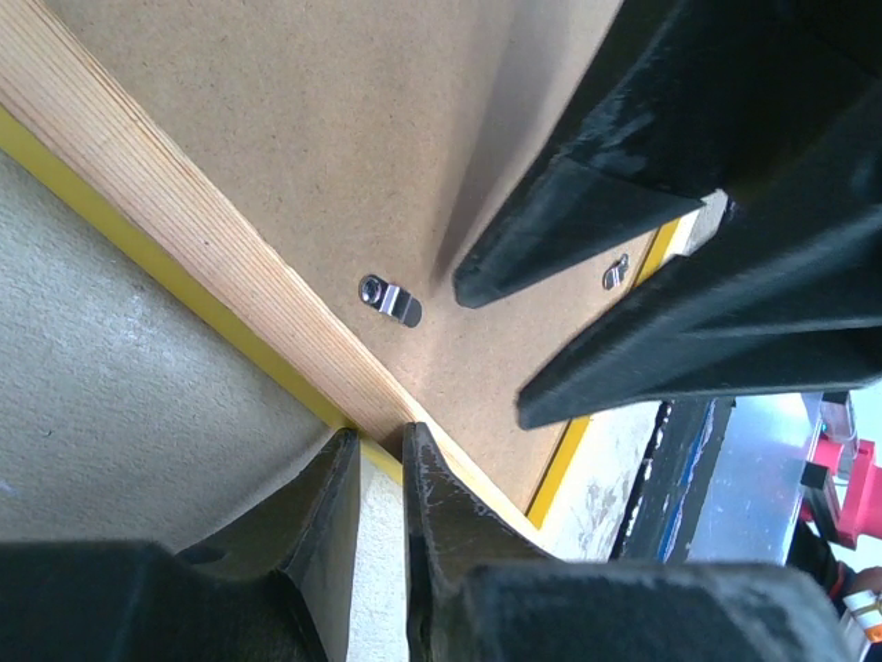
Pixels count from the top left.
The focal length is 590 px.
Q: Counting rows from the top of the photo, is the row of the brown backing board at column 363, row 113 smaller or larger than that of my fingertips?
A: The row number is smaller for the brown backing board at column 363, row 113.
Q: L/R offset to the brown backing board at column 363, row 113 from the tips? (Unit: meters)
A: Estimate: 0.004 meters to the left.
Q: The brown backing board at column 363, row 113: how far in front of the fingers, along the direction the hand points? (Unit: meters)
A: 0.049 meters more.
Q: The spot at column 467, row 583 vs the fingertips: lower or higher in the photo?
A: The spot at column 467, row 583 is lower in the photo.
